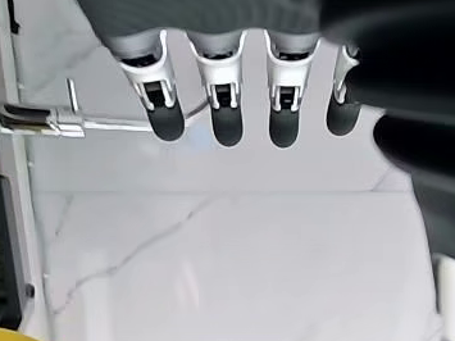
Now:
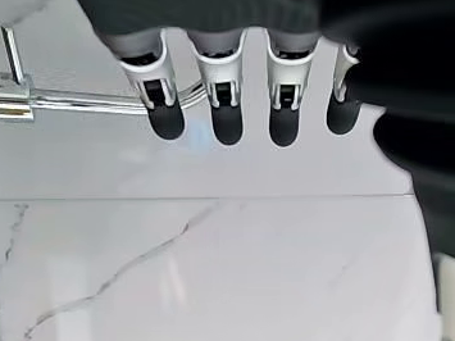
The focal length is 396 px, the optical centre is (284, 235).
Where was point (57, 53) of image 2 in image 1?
[96, 87]
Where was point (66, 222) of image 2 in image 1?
[99, 210]
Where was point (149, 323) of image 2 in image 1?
[160, 291]
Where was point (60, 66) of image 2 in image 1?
[98, 96]
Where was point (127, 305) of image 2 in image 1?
[143, 275]
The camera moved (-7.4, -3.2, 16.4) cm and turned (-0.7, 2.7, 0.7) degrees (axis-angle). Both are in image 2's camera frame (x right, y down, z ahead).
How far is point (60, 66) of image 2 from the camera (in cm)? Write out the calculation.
Match in image 1: (98, 96)
Lens distortion: small
Without the rotation = (98, 96) rotated by (0.7, -2.7, -0.7) degrees = (72, 90)
Shift in y = 90 - 66 = 24 px
Pixels from centre = 90 - 235 = -145 px
Depth = (focal length * move down - pixels from centre * move ahead) / shift = (396 * (-3.2) - (-145) * 16.4) / 24 = (-1267.2 - (-2378)) / 24 = 1110.8 / 24 = 46.3 cm
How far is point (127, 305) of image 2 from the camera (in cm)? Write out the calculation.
Match in image 1: (143, 275)
Lens distortion: small
Without the rotation = (143, 275) rotated by (0.7, -2.7, -0.7) degrees = (122, 273)
Shift in y = 273 - 305 = -32 px
Pixels from centre = 273 - 235 = 38 px
Depth = (focal length * move down - pixels from centre * move ahead) / shift = (396 * (-3.2) - 38 * 16.4) / (-32) = (-1267.2 - 623.2) / (-32) = -1890.4 / (-32) = 59.1 cm
